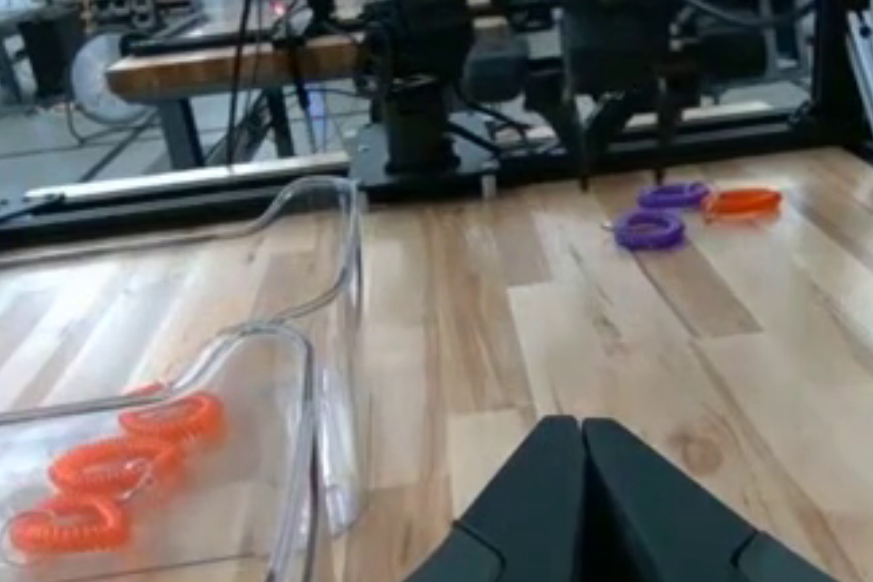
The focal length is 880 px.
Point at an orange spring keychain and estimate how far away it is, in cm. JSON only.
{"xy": [79, 524], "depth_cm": 37.0}
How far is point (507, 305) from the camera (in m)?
0.535
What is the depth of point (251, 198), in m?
0.745
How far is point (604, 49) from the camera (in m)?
0.496
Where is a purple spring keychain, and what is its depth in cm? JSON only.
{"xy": [648, 233], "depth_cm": 60.8}
